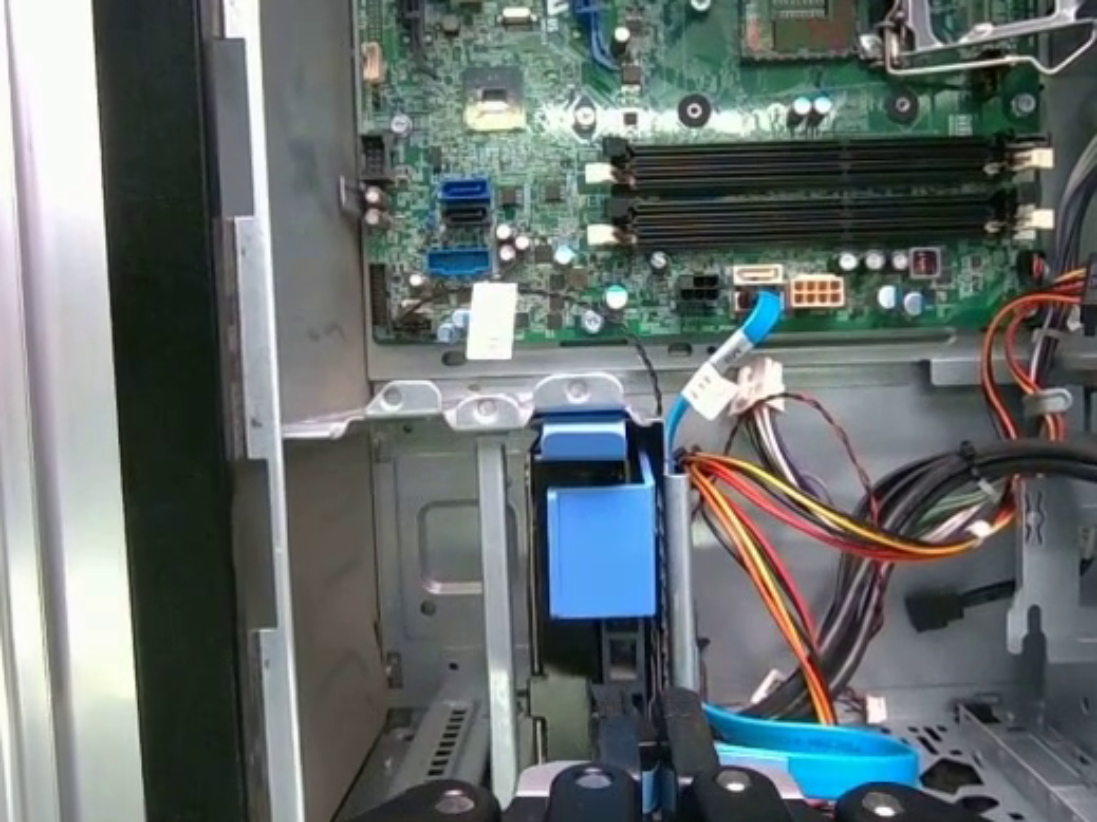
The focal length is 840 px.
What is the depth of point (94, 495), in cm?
32.5
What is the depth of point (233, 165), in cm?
15.0
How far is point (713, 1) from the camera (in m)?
0.297
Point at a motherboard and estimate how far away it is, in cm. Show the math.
Pixel: (645, 108)
Edges: (360, 115), (1038, 115)
Apparent size = 1038 - 360 = 678 px
Real size ≈ 24.4 cm
Depth = focal length * real size / apparent size = 840 * 24.4 / 678 = 30.2 cm
